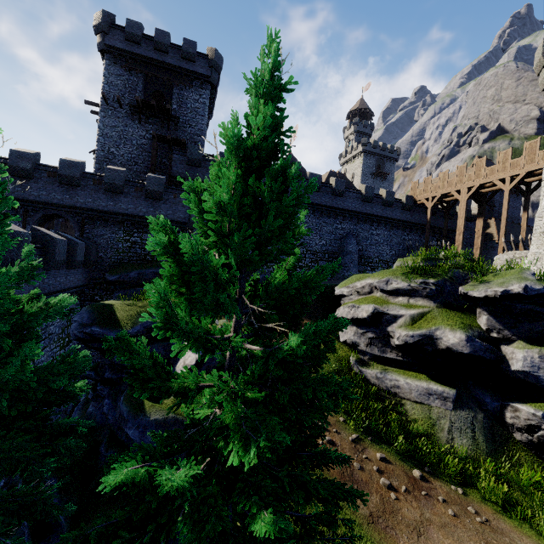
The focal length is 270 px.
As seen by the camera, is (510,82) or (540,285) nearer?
(540,285)

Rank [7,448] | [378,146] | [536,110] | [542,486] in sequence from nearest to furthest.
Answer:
1. [7,448]
2. [542,486]
3. [378,146]
4. [536,110]

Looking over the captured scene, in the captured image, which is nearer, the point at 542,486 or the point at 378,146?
the point at 542,486

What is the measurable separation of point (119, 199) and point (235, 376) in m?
22.2

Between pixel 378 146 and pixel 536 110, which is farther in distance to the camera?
pixel 536 110

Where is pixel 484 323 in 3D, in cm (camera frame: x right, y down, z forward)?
(908, 219, 1160)

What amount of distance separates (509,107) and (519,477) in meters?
104

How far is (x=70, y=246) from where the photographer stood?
1742 cm

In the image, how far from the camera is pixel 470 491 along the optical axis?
9.61 metres

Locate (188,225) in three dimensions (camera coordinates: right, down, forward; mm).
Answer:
(-7315, -4048, 23766)

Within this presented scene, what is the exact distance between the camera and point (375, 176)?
66938mm

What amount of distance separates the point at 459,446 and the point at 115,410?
15.1 meters

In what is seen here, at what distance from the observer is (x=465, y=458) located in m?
10.8

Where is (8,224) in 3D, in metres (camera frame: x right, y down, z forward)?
(-6.13, -1.10, 6.32)

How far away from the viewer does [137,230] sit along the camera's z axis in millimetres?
23016

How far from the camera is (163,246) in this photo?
12.0ft

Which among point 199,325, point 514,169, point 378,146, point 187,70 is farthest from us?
point 378,146

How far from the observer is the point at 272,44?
4562 mm

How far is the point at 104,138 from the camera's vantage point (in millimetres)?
25984

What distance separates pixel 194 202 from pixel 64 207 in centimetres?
2259

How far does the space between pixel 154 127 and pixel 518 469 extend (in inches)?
1377

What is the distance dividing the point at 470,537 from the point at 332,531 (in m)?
5.61

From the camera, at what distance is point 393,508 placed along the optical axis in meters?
8.37
